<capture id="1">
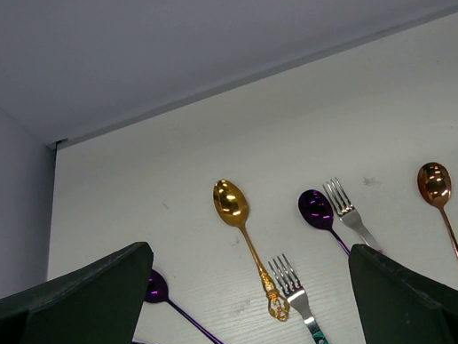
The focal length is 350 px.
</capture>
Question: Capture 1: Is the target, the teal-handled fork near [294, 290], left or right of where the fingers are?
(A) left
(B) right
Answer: (B)

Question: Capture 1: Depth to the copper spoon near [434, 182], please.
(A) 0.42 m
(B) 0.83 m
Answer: (A)

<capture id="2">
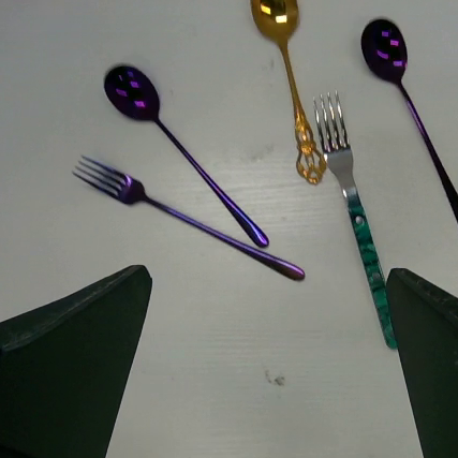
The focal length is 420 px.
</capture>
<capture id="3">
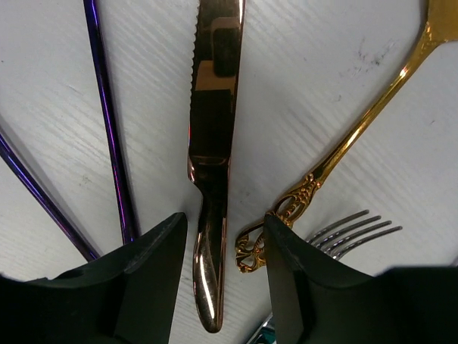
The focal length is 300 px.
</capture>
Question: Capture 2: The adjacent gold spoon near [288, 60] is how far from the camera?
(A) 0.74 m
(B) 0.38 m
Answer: (B)

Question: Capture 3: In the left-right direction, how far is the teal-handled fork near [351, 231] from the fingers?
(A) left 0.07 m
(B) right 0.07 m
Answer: (B)

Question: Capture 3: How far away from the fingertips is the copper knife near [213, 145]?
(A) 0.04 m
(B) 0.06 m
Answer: (A)

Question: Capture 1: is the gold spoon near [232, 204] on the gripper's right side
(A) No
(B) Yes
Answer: (A)

